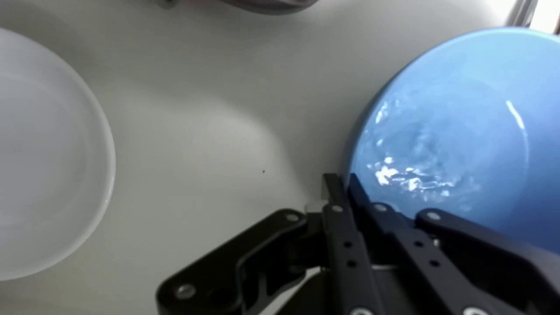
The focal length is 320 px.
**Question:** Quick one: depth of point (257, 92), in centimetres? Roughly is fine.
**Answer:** About 21 centimetres.

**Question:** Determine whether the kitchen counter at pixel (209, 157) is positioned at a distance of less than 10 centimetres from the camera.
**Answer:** No.

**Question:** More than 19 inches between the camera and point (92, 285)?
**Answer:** No.

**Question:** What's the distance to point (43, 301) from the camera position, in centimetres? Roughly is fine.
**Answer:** About 21 centimetres.

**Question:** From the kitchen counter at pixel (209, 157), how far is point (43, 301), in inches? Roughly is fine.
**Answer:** About 6 inches.

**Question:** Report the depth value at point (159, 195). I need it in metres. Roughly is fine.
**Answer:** About 0.21 metres.

